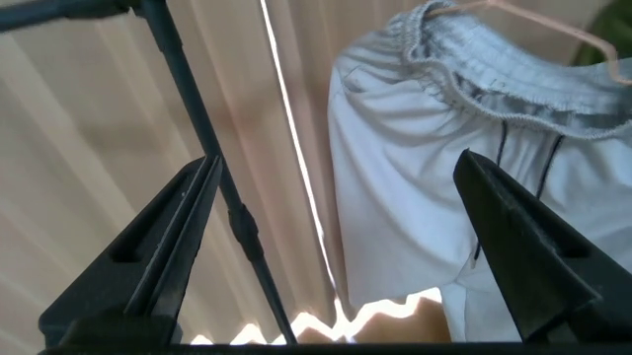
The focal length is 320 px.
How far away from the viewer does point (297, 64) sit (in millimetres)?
653

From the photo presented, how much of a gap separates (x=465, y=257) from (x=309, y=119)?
0.419m

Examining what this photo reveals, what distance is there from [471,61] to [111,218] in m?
0.863

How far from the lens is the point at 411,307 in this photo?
3.672 ft

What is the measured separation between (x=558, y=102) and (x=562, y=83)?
0.83 inches

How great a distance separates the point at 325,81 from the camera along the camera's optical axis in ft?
2.211

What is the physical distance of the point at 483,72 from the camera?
36.0 cm

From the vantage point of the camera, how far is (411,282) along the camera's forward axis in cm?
59.8

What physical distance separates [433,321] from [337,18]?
0.984 meters

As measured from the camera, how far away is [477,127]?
0.389 metres

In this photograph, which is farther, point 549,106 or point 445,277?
point 445,277

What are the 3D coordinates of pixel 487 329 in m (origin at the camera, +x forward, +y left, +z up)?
(0.624, -0.340, -0.295)

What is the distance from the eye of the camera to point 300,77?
0.668 metres

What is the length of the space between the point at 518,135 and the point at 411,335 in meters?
0.946

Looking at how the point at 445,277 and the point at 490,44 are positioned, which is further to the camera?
the point at 445,277

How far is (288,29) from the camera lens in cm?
61.1

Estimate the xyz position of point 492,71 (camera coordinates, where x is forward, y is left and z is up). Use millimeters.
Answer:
(355, -199, 120)

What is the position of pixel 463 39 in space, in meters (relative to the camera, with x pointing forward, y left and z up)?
(0.372, -0.175, 0.162)

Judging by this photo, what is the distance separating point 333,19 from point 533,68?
1.253 ft

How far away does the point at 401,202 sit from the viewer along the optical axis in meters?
0.519
